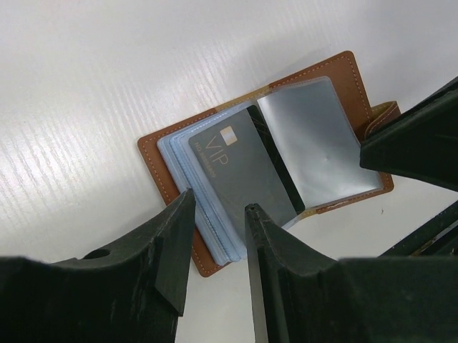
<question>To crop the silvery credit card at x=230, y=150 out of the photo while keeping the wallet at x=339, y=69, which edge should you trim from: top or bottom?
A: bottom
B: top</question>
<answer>A: bottom</answer>
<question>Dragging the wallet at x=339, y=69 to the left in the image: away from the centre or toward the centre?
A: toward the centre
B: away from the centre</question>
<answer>A: toward the centre</answer>
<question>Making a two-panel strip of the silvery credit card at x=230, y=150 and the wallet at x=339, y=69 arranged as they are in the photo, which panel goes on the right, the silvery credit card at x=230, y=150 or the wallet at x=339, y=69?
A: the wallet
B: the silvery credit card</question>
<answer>A: the wallet</answer>
